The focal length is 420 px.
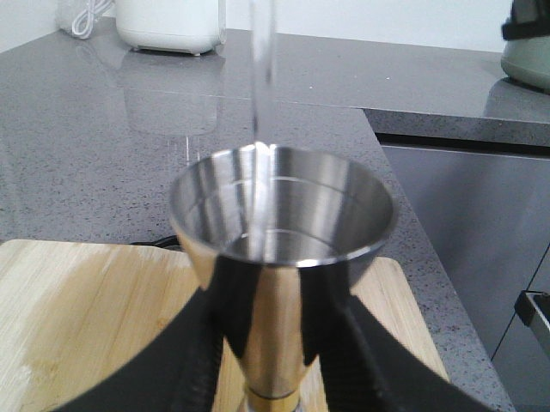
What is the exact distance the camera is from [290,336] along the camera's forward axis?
3.37 inches

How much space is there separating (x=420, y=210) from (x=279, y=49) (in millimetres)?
508

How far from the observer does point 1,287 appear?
0.255 m

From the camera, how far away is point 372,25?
1.173 meters

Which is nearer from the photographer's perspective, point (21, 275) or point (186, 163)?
point (21, 275)

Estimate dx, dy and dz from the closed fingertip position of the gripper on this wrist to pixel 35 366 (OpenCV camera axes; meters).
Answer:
(-0.118, 0.055, 0.095)

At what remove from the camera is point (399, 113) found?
26.73 inches

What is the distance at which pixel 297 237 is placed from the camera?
115 millimetres

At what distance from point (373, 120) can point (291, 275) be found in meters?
0.645

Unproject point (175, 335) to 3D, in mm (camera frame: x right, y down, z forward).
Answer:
(-20, 29, 84)

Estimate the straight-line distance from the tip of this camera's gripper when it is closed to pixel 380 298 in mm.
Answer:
177

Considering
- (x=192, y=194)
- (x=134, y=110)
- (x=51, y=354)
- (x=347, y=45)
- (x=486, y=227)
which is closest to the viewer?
(x=192, y=194)

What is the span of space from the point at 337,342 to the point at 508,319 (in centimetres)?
97.0

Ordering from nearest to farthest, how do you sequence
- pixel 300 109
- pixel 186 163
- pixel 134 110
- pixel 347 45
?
pixel 186 163 < pixel 134 110 < pixel 300 109 < pixel 347 45

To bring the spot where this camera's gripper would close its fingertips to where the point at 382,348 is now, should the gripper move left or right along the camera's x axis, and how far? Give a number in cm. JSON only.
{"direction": "right", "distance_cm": 2.1}

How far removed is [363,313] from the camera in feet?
0.310

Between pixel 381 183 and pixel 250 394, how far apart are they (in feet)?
0.216

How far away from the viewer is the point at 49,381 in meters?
0.205

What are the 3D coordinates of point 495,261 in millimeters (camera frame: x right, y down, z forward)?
(424, 140, 824)

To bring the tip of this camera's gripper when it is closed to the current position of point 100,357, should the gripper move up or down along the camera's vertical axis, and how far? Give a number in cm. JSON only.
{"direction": "down", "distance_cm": 5.4}

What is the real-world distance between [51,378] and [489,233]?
77.2 cm

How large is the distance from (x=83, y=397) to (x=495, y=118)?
0.744 meters

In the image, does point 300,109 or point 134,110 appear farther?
point 300,109

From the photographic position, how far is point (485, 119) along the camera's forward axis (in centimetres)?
68.4

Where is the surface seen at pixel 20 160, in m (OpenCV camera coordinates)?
(-0.255, -0.028, 0.427)

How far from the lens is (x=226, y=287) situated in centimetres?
7.8
